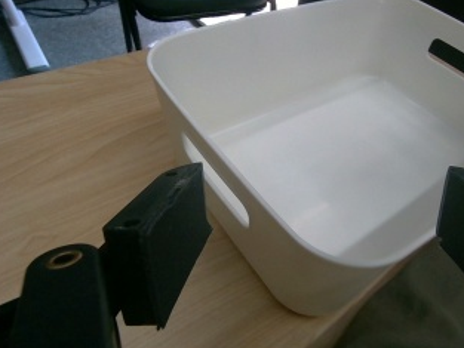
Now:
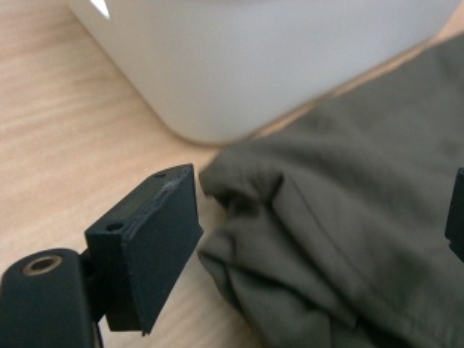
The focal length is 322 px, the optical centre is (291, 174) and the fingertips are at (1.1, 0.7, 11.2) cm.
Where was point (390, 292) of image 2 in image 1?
out of view
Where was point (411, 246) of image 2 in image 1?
out of view
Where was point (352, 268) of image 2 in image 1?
out of view
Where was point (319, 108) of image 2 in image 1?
[407, 279]
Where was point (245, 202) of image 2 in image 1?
out of view
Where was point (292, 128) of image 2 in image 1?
[390, 306]
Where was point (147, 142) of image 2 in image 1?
[255, 309]
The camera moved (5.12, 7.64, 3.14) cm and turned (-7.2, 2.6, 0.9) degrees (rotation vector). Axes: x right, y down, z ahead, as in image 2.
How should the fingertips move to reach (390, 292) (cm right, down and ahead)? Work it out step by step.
Same point in image 1: out of view, so can't triangulate
Depth by eye ≈ 10.9 cm
Right of the camera = (x − centre x) × depth ÷ focal length = (390 − 291) × 10.9 ÷ 322 = 3.4 cm
Down from the camera = (y − centre y) × depth ÷ focal length = (292 − 174) × 10.9 ÷ 322 = 4.0 cm
From the fingertips = (right, down, depth) − fingertips = (3.4, 4.0, 10.9) − (1.1, 0.7, 11.2) = (2.3, 3.3, -0.3) cm
Between the fingers? no
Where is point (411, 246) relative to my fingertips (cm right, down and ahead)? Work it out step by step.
Same point in image 1: out of view, so can't triangulate
Depth by eye ≈ 12.0 cm
Right of the camera = (x − centre x) × depth ÷ focal length = (411 − 291) × 12.0 ÷ 322 = 4.5 cm
Down from the camera = (y − centre y) × depth ÷ focal length = (246 − 174) × 12.0 ÷ 322 = 2.7 cm
From the fingertips = (right, down, depth) − fingertips = (4.5, 2.7, 12.0) − (1.1, 0.7, 11.2) = (3.4, 2.0, 0.8) cm
Between the fingers? no
